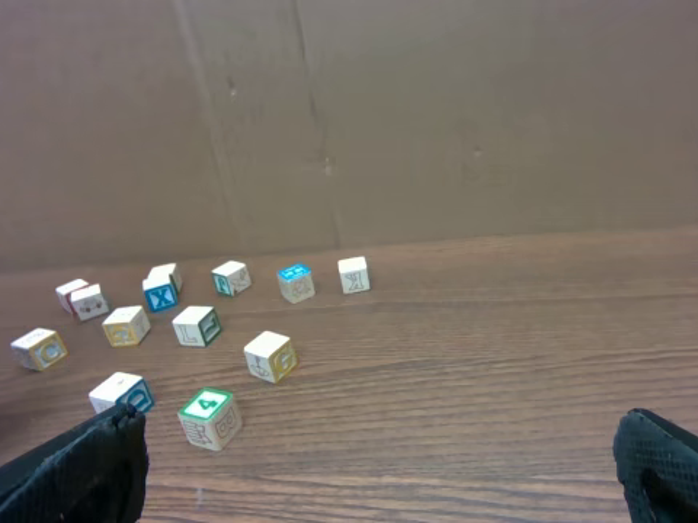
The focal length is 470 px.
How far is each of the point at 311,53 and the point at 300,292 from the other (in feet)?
0.926

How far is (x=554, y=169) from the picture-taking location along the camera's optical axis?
55.9 cm

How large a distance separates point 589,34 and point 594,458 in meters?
0.440

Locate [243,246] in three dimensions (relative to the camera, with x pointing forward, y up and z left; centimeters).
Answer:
(69.4, 2.2, 14.9)

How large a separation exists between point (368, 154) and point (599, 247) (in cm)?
30.4

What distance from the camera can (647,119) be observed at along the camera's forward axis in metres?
0.513

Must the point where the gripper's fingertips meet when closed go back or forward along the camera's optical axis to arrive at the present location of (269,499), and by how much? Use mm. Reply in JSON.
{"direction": "forward", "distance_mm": 213}

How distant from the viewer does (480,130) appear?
0.557 metres

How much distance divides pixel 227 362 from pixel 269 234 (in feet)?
0.850

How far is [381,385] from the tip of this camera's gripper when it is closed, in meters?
0.299

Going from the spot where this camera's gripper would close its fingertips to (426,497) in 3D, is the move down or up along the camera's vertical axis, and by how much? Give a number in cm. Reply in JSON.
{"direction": "down", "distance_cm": 11.0}

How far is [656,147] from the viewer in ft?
1.720

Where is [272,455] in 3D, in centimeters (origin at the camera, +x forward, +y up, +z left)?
(34.0, -13.7, 5.3)

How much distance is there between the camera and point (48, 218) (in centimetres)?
74.8

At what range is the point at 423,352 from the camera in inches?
16.36

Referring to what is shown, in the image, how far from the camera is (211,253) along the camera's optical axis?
71.0 cm

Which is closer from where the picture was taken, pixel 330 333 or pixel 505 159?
pixel 330 333

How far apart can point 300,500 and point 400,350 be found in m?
0.161

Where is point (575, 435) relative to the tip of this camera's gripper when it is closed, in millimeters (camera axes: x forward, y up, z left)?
(209, -82, -144)

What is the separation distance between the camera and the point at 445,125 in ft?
1.847

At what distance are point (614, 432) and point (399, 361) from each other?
0.174m

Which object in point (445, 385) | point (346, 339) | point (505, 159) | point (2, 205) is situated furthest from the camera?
point (2, 205)

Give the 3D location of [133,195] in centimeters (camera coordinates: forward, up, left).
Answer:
(69.5, 9.4, 30.3)

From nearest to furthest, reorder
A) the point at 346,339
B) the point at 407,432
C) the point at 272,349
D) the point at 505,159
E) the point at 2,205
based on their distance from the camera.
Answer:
the point at 407,432
the point at 272,349
the point at 346,339
the point at 505,159
the point at 2,205

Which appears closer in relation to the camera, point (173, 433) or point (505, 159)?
point (173, 433)

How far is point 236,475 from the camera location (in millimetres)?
330
